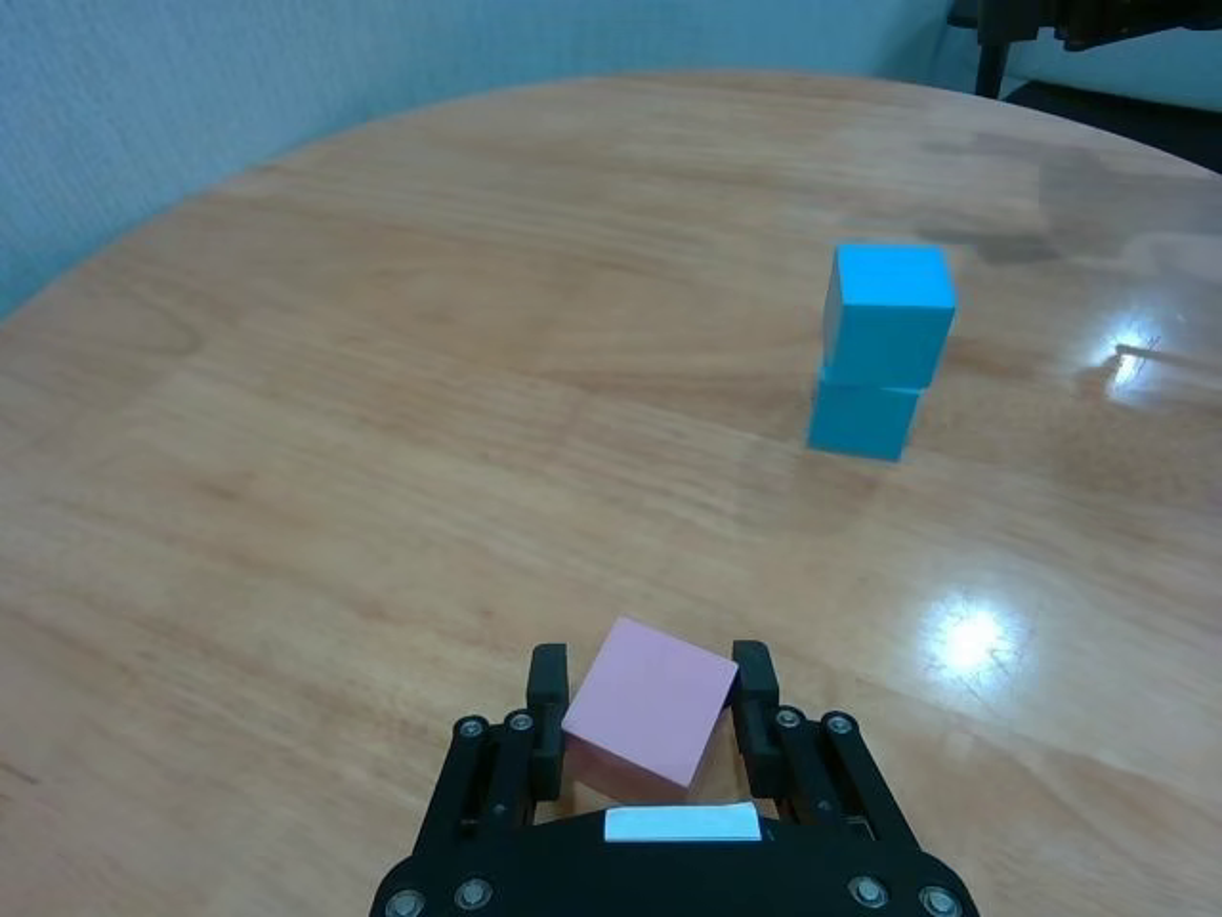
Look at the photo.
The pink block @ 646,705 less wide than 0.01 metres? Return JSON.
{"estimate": false}

